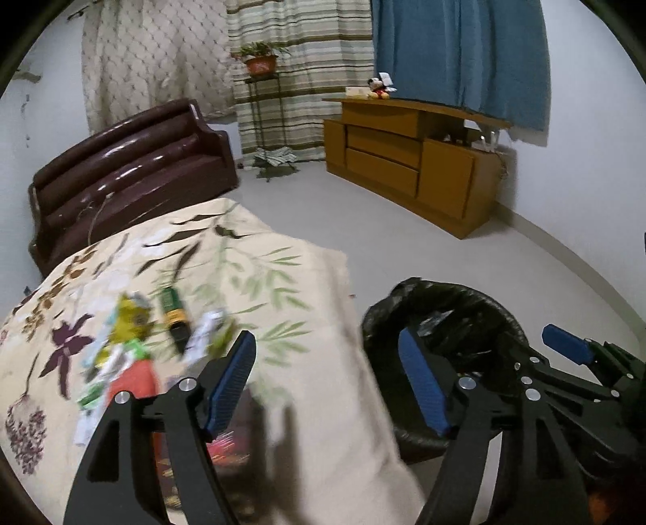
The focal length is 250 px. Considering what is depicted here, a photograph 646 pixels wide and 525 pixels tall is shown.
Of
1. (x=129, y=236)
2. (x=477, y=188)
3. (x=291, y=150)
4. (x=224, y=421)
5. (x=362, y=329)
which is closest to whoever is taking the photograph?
(x=224, y=421)

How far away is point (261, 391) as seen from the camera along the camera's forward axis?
0.492ft

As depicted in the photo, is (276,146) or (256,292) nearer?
(256,292)

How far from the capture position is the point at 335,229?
1399mm

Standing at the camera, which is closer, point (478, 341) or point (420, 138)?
point (478, 341)

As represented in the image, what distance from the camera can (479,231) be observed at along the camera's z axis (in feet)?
4.328

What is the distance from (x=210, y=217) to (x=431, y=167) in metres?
1.221

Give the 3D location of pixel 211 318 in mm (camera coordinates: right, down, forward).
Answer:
(-91, 37, 179)

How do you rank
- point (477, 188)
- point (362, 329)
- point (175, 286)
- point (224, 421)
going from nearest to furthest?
point (224, 421)
point (175, 286)
point (362, 329)
point (477, 188)

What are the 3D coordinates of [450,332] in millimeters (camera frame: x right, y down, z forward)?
(200, 99, 358)

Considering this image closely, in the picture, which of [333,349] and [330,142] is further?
[330,142]

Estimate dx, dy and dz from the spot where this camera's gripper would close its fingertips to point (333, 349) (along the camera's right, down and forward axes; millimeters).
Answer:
(5, 22, 47)

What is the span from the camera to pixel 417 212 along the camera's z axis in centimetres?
146.1

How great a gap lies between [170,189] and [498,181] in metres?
2.242

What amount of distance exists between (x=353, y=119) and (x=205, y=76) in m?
1.687

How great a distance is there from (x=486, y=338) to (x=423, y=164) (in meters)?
1.185

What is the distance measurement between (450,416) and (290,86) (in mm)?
2545

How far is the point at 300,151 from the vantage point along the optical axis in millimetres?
2236

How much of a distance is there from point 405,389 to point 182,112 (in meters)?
2.722

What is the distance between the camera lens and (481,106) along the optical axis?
1076 mm

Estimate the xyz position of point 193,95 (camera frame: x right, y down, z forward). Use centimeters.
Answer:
(-135.2, -178.6, 175.5)

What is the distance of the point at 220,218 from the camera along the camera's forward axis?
37.8cm

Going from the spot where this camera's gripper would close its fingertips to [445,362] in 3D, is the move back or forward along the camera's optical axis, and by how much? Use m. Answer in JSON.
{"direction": "back", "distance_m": 0.046}

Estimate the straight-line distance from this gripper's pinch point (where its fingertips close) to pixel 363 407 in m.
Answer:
0.062

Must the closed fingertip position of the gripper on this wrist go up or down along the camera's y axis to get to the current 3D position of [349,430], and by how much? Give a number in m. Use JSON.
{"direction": "down", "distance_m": 0.063}

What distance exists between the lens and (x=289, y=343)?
0.178m

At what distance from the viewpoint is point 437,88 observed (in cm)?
128.6
